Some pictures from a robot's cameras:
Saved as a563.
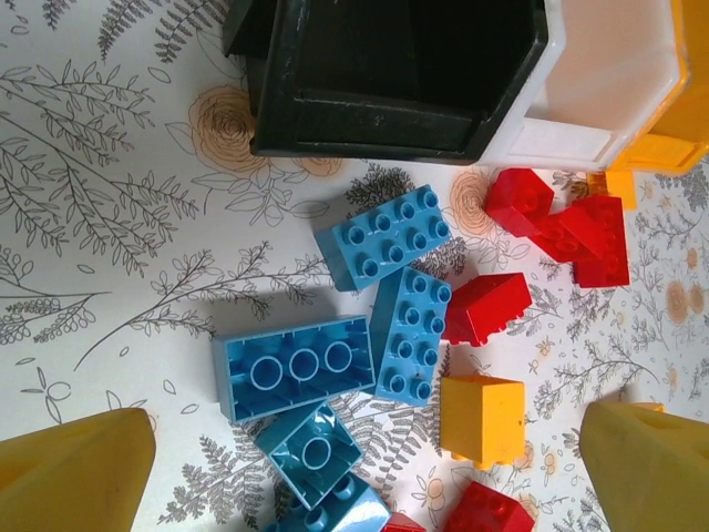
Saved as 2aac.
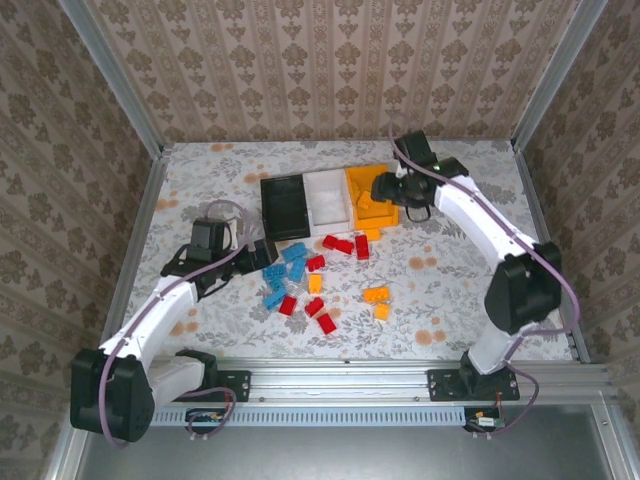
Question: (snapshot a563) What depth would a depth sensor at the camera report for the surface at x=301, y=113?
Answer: Around 16.4 cm

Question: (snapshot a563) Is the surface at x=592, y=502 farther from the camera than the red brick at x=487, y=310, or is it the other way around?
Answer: The surface at x=592, y=502

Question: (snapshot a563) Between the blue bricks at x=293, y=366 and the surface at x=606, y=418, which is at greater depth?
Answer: The blue bricks at x=293, y=366

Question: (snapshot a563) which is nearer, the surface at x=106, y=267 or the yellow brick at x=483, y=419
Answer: The surface at x=106, y=267

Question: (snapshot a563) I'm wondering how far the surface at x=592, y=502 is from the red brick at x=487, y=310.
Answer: Around 19.3 cm

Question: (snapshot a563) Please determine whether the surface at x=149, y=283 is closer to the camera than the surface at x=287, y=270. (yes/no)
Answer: Yes

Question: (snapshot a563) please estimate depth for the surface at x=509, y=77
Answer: Around 19.3 cm

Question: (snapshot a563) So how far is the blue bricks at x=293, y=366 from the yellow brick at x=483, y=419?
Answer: Around 10.1 cm

